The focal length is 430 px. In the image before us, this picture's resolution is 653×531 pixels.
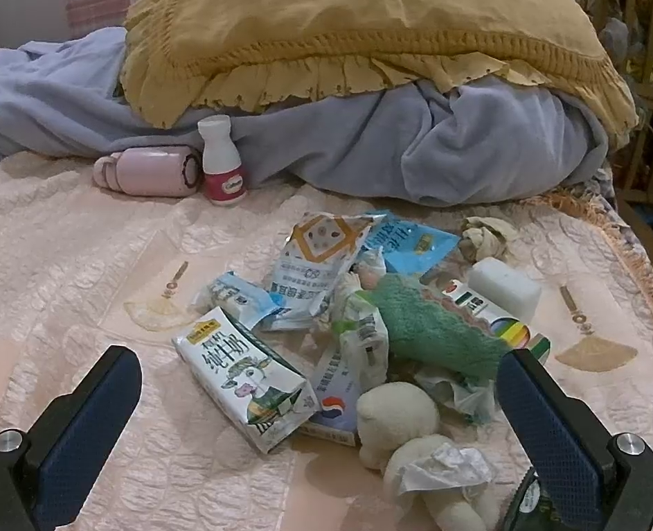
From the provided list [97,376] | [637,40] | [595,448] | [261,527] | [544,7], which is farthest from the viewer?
[637,40]

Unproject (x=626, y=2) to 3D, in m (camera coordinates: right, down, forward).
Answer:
(0.726, -0.608, 0.683)

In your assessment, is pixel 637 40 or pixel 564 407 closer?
pixel 564 407

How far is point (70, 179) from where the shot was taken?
22.06 inches

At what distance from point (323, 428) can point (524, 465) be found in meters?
0.13

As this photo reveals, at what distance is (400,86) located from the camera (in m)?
0.44

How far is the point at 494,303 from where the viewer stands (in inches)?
12.68

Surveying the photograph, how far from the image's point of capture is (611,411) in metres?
0.25

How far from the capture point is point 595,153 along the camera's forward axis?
42.4 cm

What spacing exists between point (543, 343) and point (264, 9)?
17.70 inches

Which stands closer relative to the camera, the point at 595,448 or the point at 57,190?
the point at 595,448

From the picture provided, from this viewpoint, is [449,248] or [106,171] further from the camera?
[106,171]

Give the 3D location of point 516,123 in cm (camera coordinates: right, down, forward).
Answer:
(19.3, -14.1, 38.4)

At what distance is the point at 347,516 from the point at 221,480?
0.08 m

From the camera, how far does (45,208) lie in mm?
514

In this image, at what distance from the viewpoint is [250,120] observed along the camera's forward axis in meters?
0.48

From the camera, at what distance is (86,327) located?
340 mm

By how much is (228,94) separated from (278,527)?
0.46 metres

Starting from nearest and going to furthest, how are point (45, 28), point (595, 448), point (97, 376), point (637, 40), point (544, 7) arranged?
1. point (595, 448)
2. point (97, 376)
3. point (544, 7)
4. point (637, 40)
5. point (45, 28)

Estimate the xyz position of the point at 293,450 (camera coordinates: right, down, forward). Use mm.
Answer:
(-21, 123, 264)

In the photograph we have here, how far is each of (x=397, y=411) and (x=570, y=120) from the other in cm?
40.1

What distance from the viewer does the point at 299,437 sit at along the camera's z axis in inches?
10.73

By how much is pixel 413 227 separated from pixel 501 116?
0.14 m
